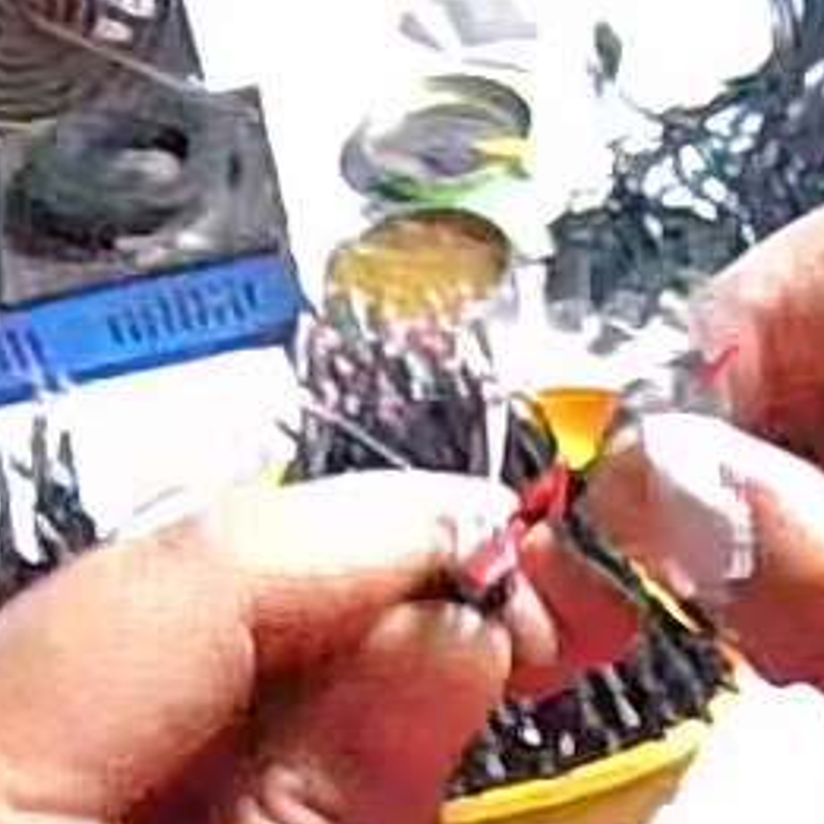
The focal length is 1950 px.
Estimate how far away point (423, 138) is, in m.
0.703
